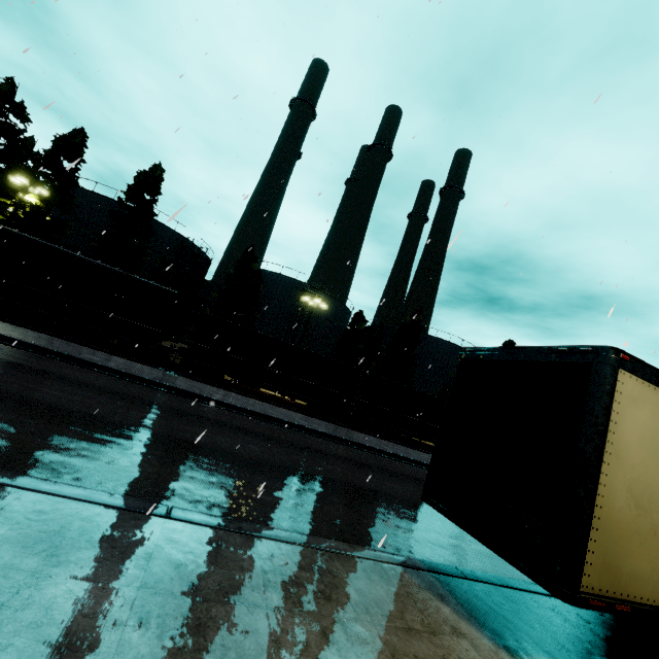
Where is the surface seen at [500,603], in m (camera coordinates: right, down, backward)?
(2.49, 3.98, -4.78)

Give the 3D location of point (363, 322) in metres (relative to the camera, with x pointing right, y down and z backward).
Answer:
(4.09, -0.79, -39.06)

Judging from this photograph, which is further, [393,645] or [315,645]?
[393,645]

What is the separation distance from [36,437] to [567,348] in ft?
27.9

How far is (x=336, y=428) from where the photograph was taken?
20156 mm

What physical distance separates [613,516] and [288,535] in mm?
3952

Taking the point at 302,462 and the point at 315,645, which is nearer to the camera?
the point at 315,645

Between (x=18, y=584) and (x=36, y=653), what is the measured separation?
0.68 meters

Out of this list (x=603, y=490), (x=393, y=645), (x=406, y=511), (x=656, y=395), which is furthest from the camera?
(x=406, y=511)

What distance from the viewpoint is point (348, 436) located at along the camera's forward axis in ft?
61.2

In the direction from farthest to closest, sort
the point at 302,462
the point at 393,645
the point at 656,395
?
1. the point at 302,462
2. the point at 656,395
3. the point at 393,645

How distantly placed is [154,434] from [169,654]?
21.5 ft

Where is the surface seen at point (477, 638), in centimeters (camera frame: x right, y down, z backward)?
(168, 352, -375)

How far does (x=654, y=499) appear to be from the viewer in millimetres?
3979

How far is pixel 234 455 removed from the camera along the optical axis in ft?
27.9

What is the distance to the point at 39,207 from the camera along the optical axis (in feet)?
92.1

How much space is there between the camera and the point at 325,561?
4.30 metres

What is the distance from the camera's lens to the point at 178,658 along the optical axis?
2.32 metres

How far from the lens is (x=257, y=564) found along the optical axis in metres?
3.73

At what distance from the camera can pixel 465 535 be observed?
8406 millimetres

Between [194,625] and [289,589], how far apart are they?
1.14 metres

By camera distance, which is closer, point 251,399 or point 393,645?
point 393,645

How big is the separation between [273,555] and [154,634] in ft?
5.79
